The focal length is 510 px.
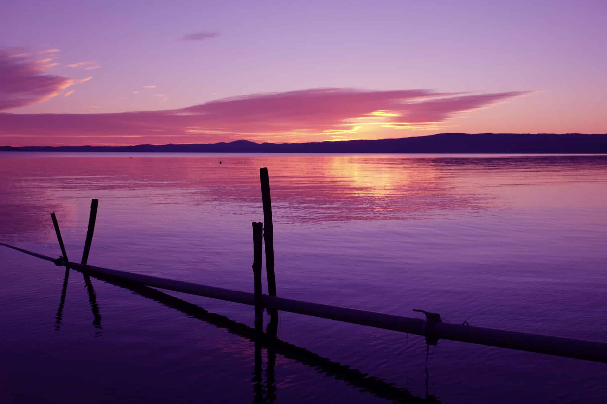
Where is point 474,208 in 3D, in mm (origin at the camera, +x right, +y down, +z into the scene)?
(11433, 416, 33844)

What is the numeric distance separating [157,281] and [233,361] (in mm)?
5314

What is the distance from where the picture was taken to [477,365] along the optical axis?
9516 mm

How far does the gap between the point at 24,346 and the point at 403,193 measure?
1516 inches

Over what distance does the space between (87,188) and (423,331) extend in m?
48.9

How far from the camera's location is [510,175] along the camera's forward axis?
7100 cm

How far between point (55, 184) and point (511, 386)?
56.6m

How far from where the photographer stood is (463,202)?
3734 centimetres

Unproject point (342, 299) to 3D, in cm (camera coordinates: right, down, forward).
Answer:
(107, 269, 1391)

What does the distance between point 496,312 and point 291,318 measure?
16.5ft

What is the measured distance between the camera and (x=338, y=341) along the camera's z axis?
1083 cm

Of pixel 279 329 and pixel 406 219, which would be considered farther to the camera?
pixel 406 219

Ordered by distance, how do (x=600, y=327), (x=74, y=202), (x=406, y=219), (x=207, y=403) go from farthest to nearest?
1. (x=74, y=202)
2. (x=406, y=219)
3. (x=600, y=327)
4. (x=207, y=403)

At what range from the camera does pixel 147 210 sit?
33.7 meters

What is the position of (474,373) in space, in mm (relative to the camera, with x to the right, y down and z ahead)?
(3093, 3112, 9141)

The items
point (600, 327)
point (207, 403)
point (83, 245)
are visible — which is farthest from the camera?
point (83, 245)

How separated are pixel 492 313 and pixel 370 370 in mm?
4404

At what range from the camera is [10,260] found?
19203 millimetres

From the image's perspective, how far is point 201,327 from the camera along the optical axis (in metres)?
12.0

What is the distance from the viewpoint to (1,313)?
12.5m

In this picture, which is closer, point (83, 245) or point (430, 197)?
point (83, 245)

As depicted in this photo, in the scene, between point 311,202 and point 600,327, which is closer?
point 600,327

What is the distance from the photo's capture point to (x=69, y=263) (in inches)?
700
